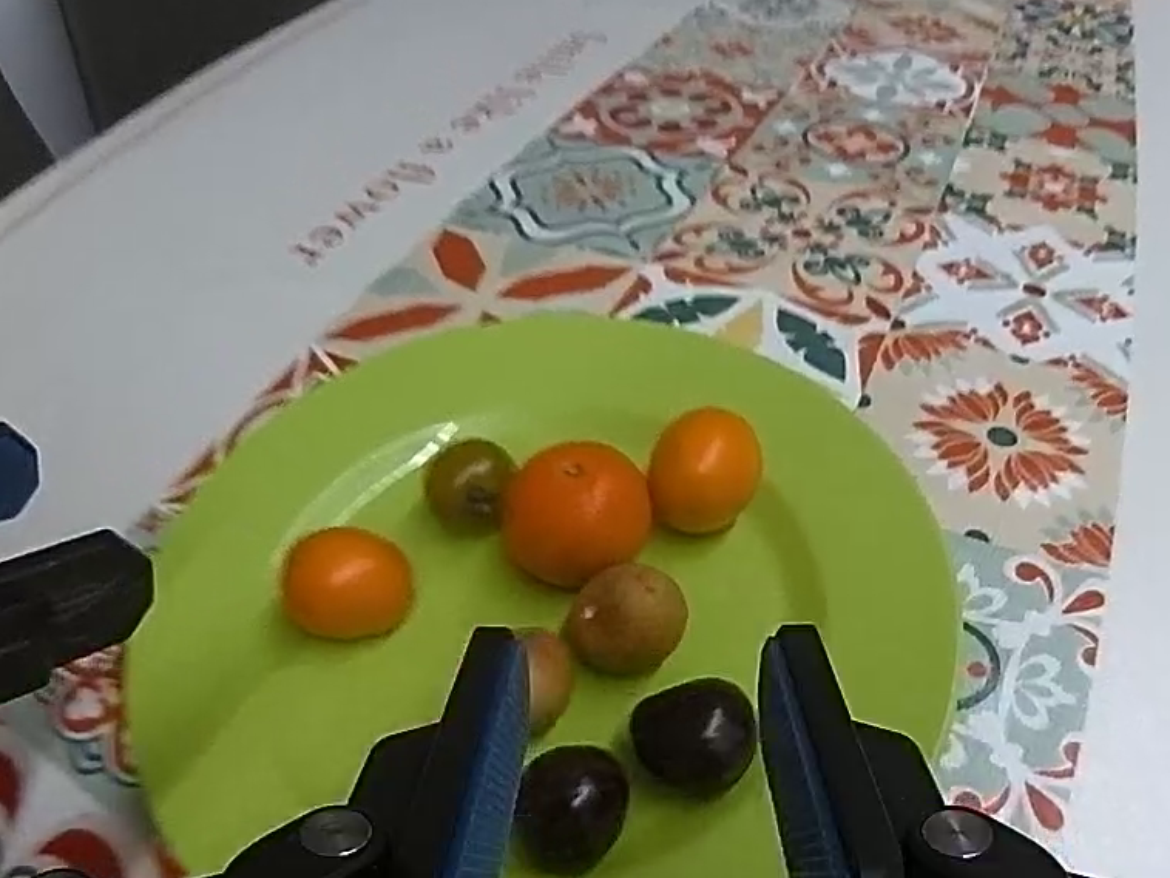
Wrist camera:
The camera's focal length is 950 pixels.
Q: Using the green plate at pixel (247, 718) as the anchor, say whether the orange at pixel (573, 508) is right or left of it in the image.
A: Right.
Q: I'm curious, is the matte tan round fruit at pixel (625, 619) narrower than 0.05 meters?
A: Yes.
Q: From the camera's view, compared with the matte tan round fruit at pixel (625, 619), is the green plate at pixel (247, 718) right or left?
A: Left.
Q: To get the green plate at pixel (247, 718) onto the orange at pixel (573, 508), is the required image direction down or up?
A: Up.
